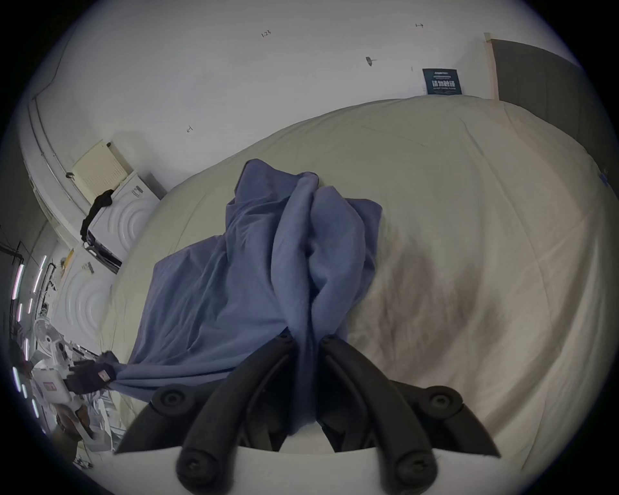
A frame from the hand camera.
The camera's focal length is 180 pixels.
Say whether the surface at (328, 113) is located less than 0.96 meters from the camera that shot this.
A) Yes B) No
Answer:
A) Yes
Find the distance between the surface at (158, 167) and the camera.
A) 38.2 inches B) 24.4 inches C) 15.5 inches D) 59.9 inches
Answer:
A) 38.2 inches
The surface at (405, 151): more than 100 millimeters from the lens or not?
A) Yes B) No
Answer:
A) Yes
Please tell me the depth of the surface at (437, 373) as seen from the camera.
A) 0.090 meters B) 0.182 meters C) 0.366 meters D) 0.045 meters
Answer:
A) 0.090 meters
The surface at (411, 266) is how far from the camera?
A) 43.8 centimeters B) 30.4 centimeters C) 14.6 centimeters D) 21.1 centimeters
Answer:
C) 14.6 centimeters
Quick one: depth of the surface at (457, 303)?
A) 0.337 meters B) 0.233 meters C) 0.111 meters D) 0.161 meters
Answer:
C) 0.111 meters
